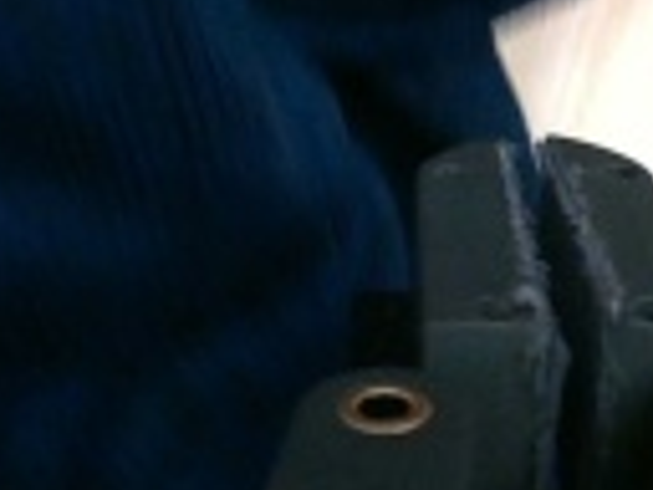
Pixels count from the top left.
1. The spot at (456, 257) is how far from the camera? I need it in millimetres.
86 mm
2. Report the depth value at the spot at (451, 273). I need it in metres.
0.084 m
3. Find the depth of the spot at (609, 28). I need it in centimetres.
22.7 cm
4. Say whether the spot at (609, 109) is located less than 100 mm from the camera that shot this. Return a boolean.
false
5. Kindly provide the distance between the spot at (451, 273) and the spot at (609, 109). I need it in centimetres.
15.0 cm
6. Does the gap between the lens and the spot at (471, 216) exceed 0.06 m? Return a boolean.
true
